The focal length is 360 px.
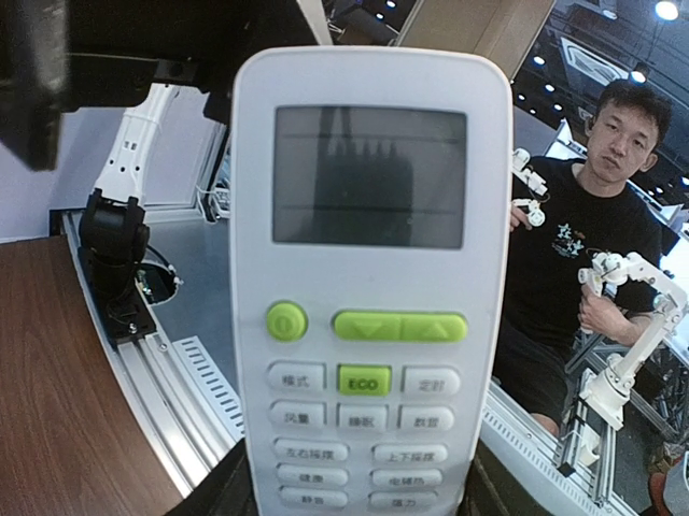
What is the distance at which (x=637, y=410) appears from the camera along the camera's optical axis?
2380 millimetres

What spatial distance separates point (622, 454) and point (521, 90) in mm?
4520

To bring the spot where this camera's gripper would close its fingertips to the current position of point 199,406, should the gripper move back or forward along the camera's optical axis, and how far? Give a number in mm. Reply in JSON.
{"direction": "forward", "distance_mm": 280}

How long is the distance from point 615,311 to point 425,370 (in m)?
0.878

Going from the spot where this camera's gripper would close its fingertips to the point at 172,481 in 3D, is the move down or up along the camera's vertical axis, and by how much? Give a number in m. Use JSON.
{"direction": "down", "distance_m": 0.159}

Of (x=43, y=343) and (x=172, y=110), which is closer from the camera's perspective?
(x=43, y=343)

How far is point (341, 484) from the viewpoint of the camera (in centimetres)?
7.6

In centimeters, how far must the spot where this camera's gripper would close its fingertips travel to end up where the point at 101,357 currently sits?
40.3

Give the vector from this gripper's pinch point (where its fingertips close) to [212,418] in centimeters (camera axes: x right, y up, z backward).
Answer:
(-16.3, -11.9, -27.7)

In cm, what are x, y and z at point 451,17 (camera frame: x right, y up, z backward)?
(70.7, 181.5, -212.4)

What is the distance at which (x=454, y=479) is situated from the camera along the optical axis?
74mm

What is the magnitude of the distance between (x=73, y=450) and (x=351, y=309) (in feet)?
1.232

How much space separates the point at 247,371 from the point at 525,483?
60.2 cm

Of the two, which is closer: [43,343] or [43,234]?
[43,343]

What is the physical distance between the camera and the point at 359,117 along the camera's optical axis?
0.062 metres

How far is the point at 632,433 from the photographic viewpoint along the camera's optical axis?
213.4 centimetres

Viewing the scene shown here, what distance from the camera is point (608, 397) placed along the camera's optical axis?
2.293 ft

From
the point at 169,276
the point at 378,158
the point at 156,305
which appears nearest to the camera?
the point at 378,158

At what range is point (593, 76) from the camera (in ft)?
11.077

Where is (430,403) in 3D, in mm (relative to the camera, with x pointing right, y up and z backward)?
(16, -28, -70)

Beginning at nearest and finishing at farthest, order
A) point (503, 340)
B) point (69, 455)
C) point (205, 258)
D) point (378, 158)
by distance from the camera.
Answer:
point (378, 158) < point (69, 455) < point (205, 258) < point (503, 340)

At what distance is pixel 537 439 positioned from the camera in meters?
0.586

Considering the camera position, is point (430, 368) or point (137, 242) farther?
point (137, 242)

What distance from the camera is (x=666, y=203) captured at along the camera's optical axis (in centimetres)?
317.8

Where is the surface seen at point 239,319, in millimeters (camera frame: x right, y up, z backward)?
(-23, -10, -70)

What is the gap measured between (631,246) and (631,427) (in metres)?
2.531
